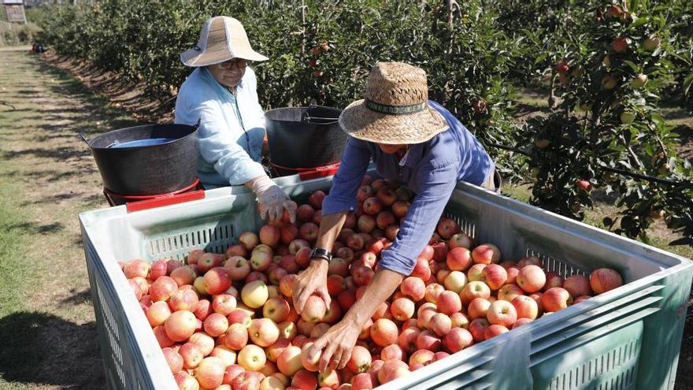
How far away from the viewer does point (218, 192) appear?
2398 mm

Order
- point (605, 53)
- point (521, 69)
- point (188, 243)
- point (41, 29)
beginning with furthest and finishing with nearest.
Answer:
point (41, 29) → point (521, 69) → point (605, 53) → point (188, 243)

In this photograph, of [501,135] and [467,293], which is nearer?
[467,293]

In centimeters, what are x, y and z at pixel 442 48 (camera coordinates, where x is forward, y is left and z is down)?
(406, -72, -109)

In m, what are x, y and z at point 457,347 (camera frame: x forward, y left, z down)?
(1.76, -0.36, 0.49)

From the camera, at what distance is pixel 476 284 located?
2.08 metres

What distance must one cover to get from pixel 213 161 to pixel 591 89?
6.79 feet

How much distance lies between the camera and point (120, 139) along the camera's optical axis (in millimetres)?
2652

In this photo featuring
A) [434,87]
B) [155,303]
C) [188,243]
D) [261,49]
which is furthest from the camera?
[261,49]

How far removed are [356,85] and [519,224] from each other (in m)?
3.51

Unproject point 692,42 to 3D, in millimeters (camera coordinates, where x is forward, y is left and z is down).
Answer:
(2965, -1878, -825)

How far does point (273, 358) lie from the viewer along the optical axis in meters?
1.94

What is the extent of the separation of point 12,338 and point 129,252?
1.91 metres

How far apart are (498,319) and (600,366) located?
343mm

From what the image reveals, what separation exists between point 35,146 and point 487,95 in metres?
8.10

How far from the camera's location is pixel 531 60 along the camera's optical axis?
6156 mm

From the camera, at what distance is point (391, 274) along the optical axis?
1.80m

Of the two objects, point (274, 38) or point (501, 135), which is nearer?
point (501, 135)

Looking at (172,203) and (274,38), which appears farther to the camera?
(274,38)

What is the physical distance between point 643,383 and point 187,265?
5.57 ft

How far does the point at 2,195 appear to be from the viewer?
6480mm

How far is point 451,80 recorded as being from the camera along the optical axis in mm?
3910

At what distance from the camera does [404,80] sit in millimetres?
1863
